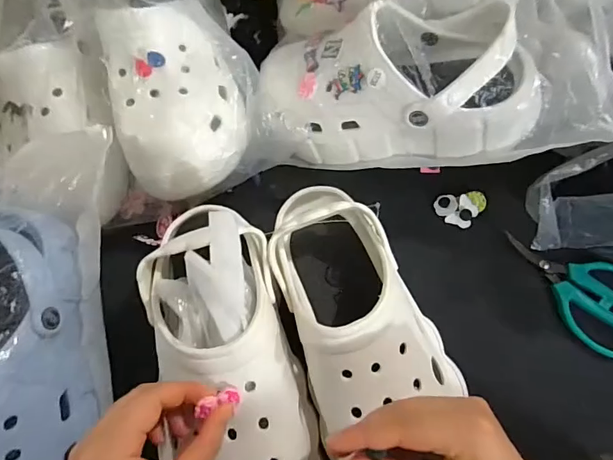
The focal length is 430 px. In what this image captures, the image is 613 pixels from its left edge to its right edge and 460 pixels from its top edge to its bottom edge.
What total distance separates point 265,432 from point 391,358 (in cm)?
10.2

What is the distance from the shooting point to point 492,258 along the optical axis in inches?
16.15

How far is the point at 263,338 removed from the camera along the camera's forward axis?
1.006 ft

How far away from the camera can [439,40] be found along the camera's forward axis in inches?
14.65

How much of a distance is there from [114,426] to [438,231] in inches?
12.63

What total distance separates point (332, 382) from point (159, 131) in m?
0.25

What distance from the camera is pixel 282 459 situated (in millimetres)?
289

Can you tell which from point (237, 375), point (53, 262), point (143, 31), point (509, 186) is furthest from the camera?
point (509, 186)

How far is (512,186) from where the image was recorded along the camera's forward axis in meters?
0.42

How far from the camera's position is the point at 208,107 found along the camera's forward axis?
0.39m

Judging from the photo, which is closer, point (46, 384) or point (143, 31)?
point (46, 384)

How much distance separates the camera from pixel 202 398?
0.28 meters

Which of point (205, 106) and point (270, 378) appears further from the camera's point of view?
point (205, 106)

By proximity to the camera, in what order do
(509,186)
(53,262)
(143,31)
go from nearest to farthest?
1. (53,262)
2. (143,31)
3. (509,186)

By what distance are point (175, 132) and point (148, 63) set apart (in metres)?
0.07

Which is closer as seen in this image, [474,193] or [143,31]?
[143,31]

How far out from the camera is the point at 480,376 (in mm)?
403

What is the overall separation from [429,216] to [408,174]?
0.05 m

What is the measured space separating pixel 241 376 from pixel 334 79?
0.828 ft

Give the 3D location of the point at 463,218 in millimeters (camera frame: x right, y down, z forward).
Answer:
(156, -11, 416)

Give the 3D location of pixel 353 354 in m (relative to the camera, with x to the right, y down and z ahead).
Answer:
(0.034, 0.087, 0.293)

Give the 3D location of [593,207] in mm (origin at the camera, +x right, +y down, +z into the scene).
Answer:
(232, -18, 332)

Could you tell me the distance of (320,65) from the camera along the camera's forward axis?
0.38 meters
